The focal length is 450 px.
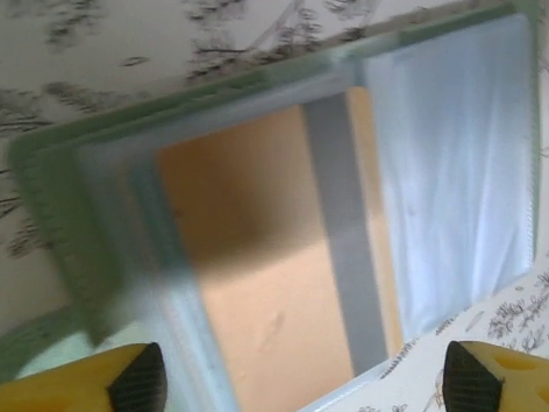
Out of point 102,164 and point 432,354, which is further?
point 432,354

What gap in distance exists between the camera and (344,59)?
0.397 ft

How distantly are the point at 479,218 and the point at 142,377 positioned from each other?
13.1cm

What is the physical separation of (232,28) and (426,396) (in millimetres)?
157

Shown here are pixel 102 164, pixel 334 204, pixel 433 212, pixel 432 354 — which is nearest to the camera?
pixel 102 164

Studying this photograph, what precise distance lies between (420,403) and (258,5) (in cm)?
15.9

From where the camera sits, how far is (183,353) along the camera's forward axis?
12.1 cm

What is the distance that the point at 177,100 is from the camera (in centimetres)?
10.4

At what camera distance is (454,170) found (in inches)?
5.97

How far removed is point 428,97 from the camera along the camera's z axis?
0.137 meters

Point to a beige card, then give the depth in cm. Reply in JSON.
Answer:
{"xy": [270, 268], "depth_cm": 12.1}

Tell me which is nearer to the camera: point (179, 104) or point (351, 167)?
point (179, 104)

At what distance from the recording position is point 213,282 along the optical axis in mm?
115

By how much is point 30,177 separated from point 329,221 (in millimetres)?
73

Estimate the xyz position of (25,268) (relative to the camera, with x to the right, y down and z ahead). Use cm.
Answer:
(-5.4, 1.3, 10.0)

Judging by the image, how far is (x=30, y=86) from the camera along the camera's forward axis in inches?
3.57

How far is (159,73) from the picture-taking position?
0.332ft

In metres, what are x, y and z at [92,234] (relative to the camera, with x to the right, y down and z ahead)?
(-0.040, 0.006, 0.102)
